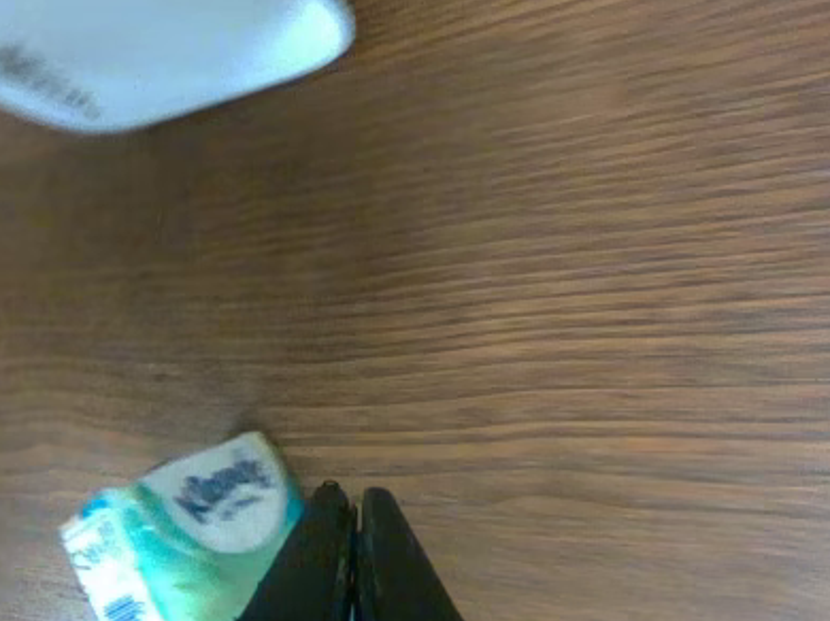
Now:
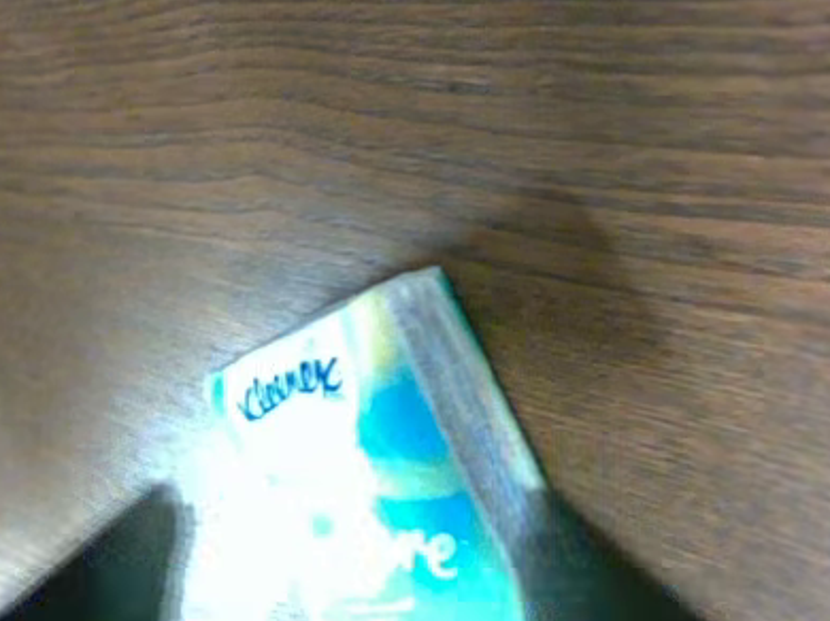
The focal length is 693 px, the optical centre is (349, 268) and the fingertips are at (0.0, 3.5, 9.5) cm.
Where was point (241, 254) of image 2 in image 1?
[40, 503]
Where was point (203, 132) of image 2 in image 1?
[4, 416]
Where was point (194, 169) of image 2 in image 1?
out of view
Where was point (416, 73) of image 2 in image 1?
[137, 368]
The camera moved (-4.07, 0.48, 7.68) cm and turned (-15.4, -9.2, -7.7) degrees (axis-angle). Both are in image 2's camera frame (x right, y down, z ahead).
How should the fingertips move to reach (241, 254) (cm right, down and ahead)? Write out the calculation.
Match in image 1: (40, 503)
Lens distortion: small
With the camera's turn undone = (40, 503) rotated by (15.4, 9.2, 7.7) degrees = (162, 270)
Shift in x = 162 − 241 = -79 px
Pixels from centre = 162 − 349 = -187 px
Depth = (focal length × move right − pixels from centre × move ahead) / shift = (693 × (-4.07) − (-187) × 7.68) / (-79) = (-2820.51 − (-1436.16)) / (-79) = -1384.35 / (-79) = 17.5 cm
Right of the camera = (x − centre x) × depth / focal length = (241 − 349) × 17.5 / 693 = -2.7 cm
Down from the camera = (y − centre y) × depth / focal length = (254 − 268) × 17.5 / 693 = -0.4 cm
From the fingertips = (right, down, depth) − fingertips = (-2.7, -0.4, 17.5) − (0.0, 3.5, 9.5) = (-2.7, -3.9, 8.0) cm
Between the fingers? no
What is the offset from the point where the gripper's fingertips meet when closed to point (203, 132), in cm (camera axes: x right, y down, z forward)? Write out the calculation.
Match in image 1: (4, 416)
Lens distortion: small
With the camera's turn undone = (4, 416) rotated by (15.4, 9.2, 7.7) degrees = (134, 188)
Shift in x = 134 − 203 = -69 px
Pixels from centre = 134 − 349 = -215 px
Depth = (focal length × move right − pixels from centre × move ahead) / shift = (693 × (-4.07) − (-215) × 7.68) / (-69) = (-2820.51 − (-1651.2)) / (-69) = -1169.31 / (-69) = 16.9 cm
Right of the camera = (x − centre x) × depth / focal length = (203 − 349) × 16.9 / 693 = -3.6 cm
Down from the camera = (y − centre y) × depth / focal length = (132 − 268) × 16.9 / 693 = -3.3 cm
From the fingertips = (right, down, depth) − fingertips = (-3.6, -3.3, 16.9) − (0.0, 3.5, 9.5) = (-3.6, -6.8, 7.4) cm
Between the fingers? no
